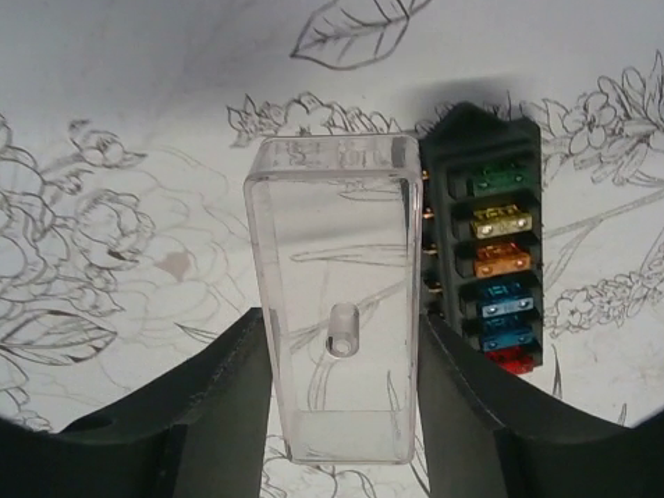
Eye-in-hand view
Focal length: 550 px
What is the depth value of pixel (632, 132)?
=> about 20.8 centimetres
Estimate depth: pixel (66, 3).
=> about 17.2 centimetres
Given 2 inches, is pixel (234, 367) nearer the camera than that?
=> no
